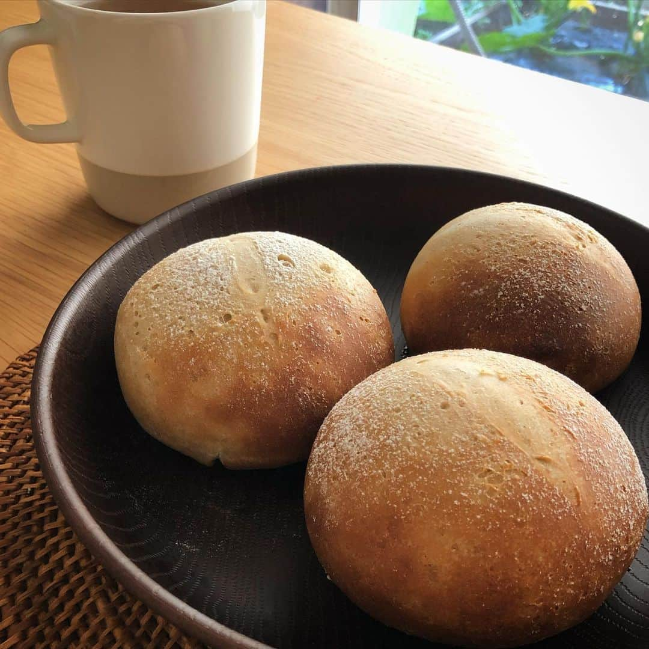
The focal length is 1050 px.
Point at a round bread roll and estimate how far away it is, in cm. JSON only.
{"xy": [247, 345], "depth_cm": 32.4}
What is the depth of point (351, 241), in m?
0.422
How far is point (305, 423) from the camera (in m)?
0.325
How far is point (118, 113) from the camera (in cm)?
39.5
